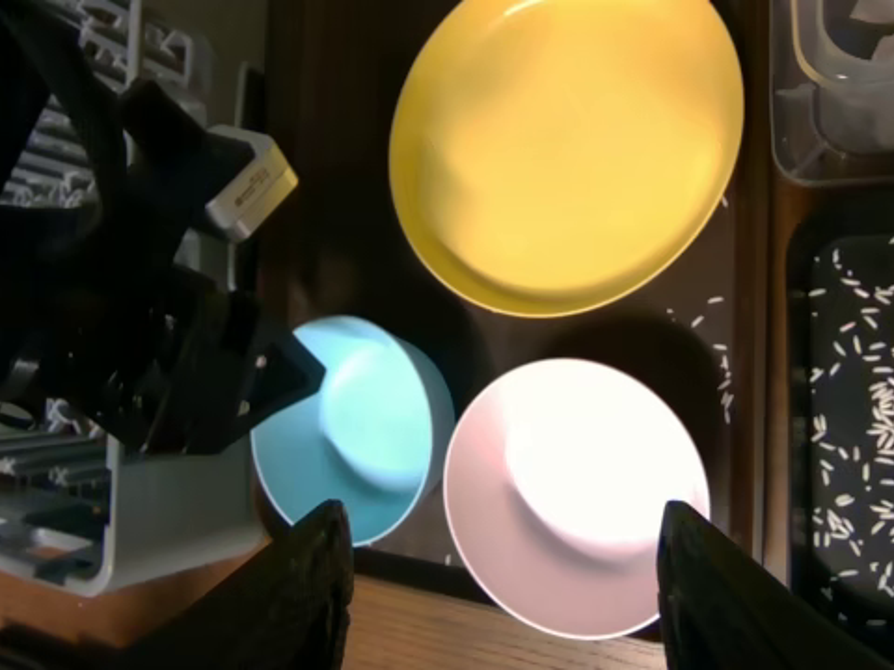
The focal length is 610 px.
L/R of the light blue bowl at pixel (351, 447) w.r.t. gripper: left
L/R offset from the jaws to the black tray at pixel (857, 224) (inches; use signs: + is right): 6.1
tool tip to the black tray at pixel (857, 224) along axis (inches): 7.3
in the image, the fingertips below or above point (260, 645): above
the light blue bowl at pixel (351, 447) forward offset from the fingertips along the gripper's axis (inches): 9.1
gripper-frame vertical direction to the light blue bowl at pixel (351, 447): down
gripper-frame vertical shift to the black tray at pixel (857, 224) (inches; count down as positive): -0.2
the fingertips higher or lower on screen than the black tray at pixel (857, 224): lower
